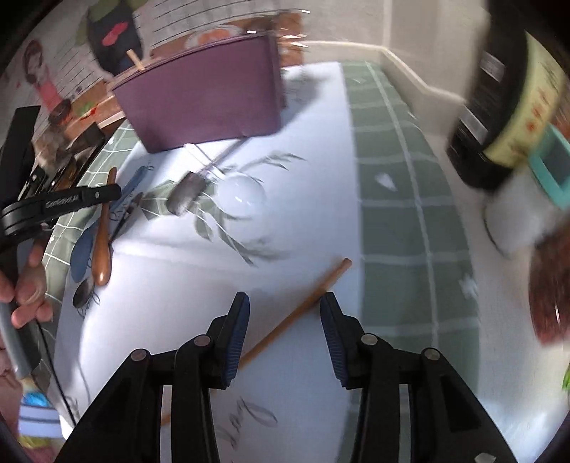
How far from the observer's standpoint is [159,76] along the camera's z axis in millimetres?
137

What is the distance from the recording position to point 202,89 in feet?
0.511

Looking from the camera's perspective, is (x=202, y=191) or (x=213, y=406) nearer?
(x=213, y=406)

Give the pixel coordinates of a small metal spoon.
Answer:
[84,294]

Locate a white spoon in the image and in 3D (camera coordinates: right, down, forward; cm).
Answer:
(242, 196), at (-3.4, -3.7, 17.4)

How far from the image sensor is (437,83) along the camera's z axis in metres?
0.147

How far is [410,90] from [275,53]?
0.527 ft

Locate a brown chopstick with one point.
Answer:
(321,290)

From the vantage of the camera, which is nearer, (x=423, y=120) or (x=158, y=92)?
(x=158, y=92)

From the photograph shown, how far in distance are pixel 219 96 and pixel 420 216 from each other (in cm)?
19.9

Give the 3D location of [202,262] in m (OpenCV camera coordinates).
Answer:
(-0.059, 0.014, 0.149)

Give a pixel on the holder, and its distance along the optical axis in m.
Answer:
[203,96], 0.163 m

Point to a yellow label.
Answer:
[525, 114]

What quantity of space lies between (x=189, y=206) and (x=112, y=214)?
113 mm

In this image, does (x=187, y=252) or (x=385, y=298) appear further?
(x=187, y=252)

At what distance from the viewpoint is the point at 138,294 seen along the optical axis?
0.467 ft

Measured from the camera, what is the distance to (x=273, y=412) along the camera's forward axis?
99mm

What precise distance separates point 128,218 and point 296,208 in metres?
0.169

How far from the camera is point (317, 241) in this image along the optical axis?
0.482 ft

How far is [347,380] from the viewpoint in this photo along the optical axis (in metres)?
0.065

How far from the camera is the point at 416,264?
4.91 inches

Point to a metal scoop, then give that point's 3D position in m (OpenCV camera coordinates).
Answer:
(187, 194), at (-0.088, -0.043, 0.183)

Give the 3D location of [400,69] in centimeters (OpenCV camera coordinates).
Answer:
(15.4, -22.8, 19.2)
